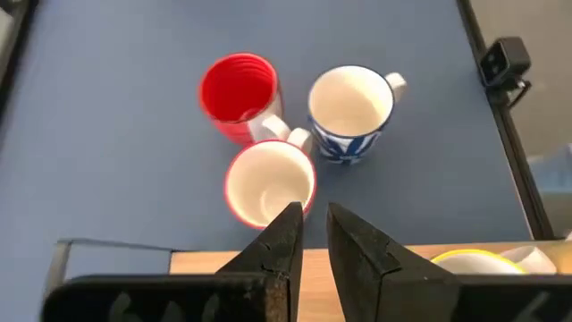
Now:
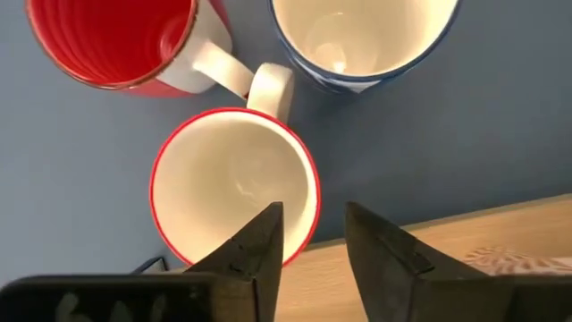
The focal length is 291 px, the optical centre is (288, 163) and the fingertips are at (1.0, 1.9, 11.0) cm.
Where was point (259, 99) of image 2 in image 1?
[293, 142]
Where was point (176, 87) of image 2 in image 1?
[248, 134]
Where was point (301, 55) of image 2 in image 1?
[318, 124]
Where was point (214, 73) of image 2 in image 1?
[273, 128]
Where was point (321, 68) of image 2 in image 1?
[327, 130]
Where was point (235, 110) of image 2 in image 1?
[281, 142]
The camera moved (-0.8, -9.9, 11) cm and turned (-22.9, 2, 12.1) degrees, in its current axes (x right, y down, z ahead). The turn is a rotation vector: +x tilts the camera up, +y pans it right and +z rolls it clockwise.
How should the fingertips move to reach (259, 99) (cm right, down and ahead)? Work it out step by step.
Same point in image 1: (293, 142)
Lens distortion: small
Without the rotation = (293, 142) rotated by (22.9, -2, -12.1) degrees = (264, 16)
Shift in y = 16 - 99 = -83 px
Pixels from centre = 16 - 163 = -147 px
Depth = (focal length × move down - pixels from centre × move ahead) / shift = (291 × (-9.9) - (-147) × 11) / (-83) = (-2880.9 - (-1617)) / (-83) = -1263.9 / (-83) = 15.2 cm
Right of the camera = (x - centre x) × depth / focal length = (259 - 288) × 15.2 / 291 = -1.5 cm
Down from the camera = (y - centre y) × depth / focal length = (99 - 163) × 15.2 / 291 = -3.3 cm
Offset = (right, down, depth) - fingertips = (-1.5, -3.3, 15.2) - (1.0, 1.9, 11.0) = (-2.5, -5.2, 4.2) cm
Between the fingers? no
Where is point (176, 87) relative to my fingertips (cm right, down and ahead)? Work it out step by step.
Same point in image 1: (248, 134)
Lens distortion: small
Without the rotation = (248, 134) rotated by (22.9, -2, -12.1) degrees = (212, 17)
Shift in y = 17 - 87 = -70 px
Pixels from centre = 17 - 163 = -146 px
Depth = (focal length × move down - pixels from centre × move ahead) / shift = (291 × (-9.9) - (-146) × 11) / (-70) = (-2880.9 - (-1606)) / (-70) = -1274.9 / (-70) = 18.2 cm
Right of the camera = (x - centre x) × depth / focal length = (176 - 288) × 18.2 / 291 = -7.0 cm
Down from the camera = (y - centre y) × depth / focal length = (87 - 163) × 18.2 / 291 = -4.8 cm
Offset = (right, down, depth) - fingertips = (-7.0, -4.8, 18.2) - (1.0, 1.9, 11.0) = (-8.0, -6.7, 7.2) cm
Between the fingers? no
